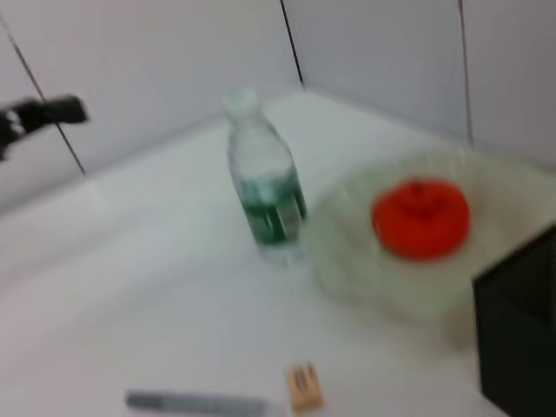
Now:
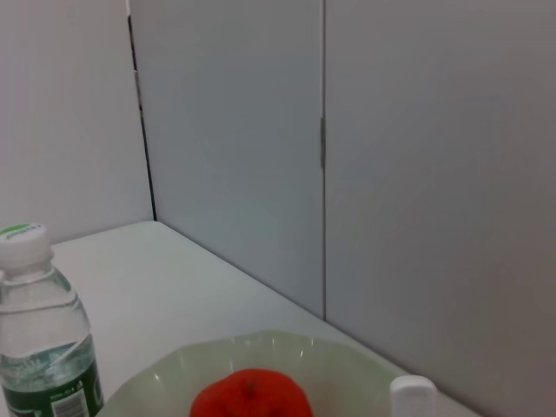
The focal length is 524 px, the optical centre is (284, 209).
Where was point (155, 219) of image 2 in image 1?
[302, 82]
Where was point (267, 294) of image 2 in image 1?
[414, 128]
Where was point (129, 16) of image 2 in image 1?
out of view
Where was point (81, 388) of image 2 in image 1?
[294, 199]
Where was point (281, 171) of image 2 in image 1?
[419, 11]
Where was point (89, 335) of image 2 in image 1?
[292, 164]
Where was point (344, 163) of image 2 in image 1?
out of view
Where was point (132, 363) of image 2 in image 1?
[315, 191]
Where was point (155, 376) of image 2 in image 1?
[342, 189]
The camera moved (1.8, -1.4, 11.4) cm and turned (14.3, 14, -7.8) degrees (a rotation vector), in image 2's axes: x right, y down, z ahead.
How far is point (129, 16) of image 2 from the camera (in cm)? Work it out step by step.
Same point in image 1: out of view, so can't triangulate
Depth by eye ~ 73.9 cm
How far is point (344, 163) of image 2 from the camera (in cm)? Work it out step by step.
Same point in image 1: out of view, so can't triangulate
Depth by eye ~ 45.4 cm
